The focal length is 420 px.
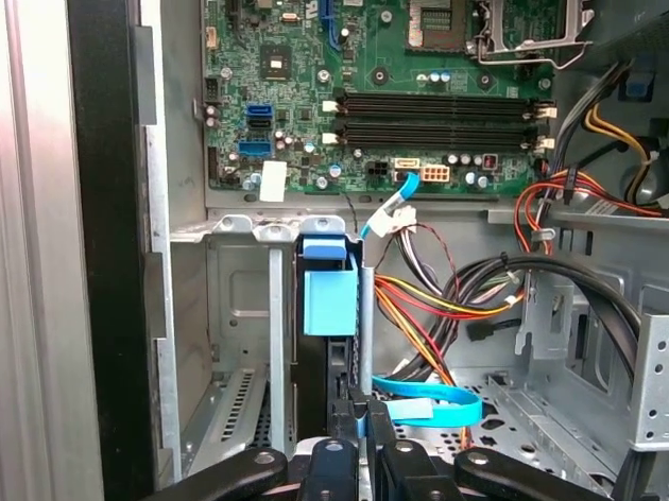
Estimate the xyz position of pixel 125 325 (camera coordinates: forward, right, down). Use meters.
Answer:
(0.146, -0.073, 0.026)

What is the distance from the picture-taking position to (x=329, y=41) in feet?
0.899

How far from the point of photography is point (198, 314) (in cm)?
28.4

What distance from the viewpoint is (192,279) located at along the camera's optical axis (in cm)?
27.5

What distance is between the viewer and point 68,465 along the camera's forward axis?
13.19 inches

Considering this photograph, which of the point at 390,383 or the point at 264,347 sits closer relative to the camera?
the point at 390,383

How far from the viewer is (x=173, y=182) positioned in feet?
0.752

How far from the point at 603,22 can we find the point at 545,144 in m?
0.078

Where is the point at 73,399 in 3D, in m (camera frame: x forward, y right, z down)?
(0.328, -0.207, 0.119)

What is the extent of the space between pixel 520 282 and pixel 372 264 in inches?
4.31

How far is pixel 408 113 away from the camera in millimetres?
289

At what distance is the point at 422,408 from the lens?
0.614 feet

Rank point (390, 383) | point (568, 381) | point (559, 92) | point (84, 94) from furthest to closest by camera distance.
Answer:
1. point (559, 92)
2. point (568, 381)
3. point (390, 383)
4. point (84, 94)

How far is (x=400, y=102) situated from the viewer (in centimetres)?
28.9

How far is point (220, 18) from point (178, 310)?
0.634 ft

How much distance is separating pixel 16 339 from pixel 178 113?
0.229 meters

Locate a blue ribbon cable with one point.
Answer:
(426, 409)

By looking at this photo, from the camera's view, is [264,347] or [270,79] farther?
[264,347]
